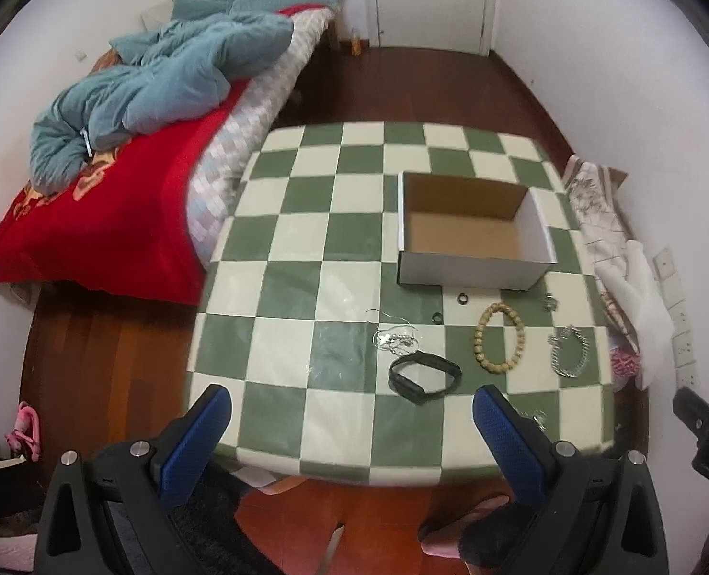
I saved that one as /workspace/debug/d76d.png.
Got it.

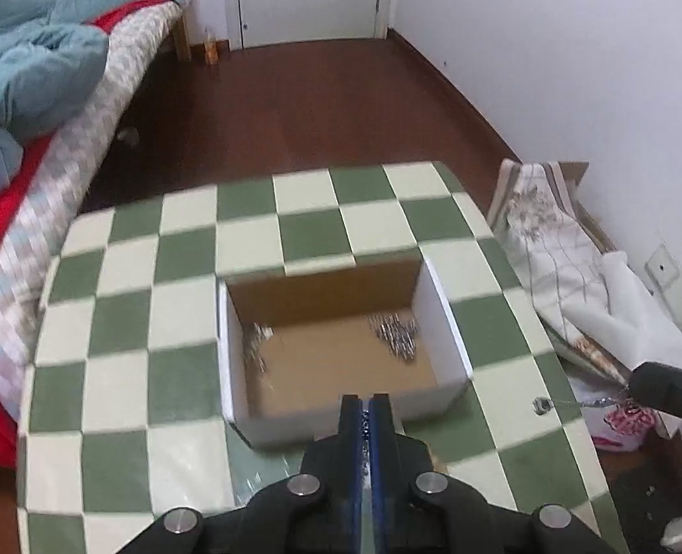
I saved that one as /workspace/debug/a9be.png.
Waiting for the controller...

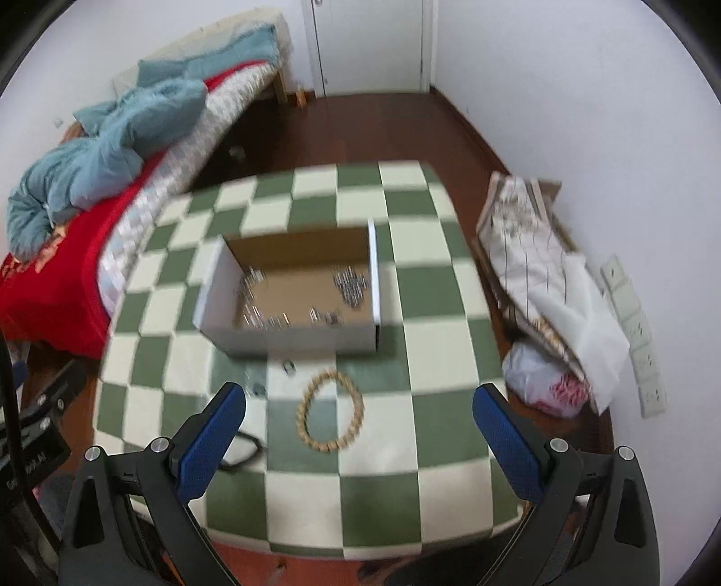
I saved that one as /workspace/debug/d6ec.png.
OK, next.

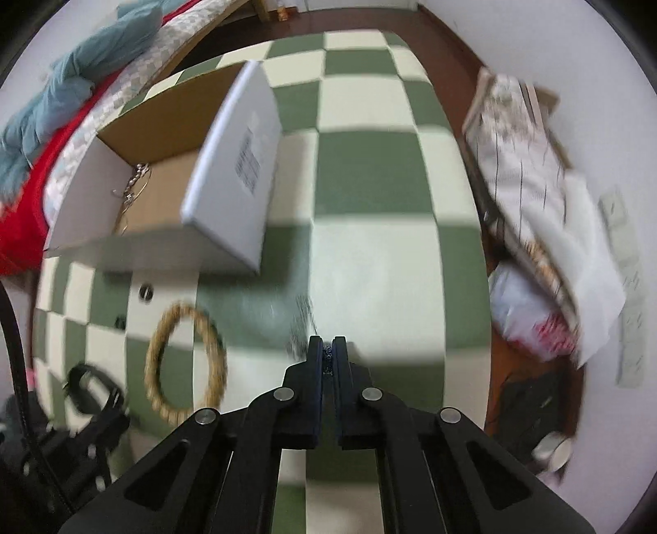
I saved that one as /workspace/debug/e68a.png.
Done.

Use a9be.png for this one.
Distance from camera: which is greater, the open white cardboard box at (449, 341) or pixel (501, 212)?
Pixel (501, 212)
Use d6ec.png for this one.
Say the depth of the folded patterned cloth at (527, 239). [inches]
~25.4 in
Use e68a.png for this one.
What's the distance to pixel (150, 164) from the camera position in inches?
~7.5 in
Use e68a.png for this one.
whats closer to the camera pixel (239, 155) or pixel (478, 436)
Pixel (478, 436)
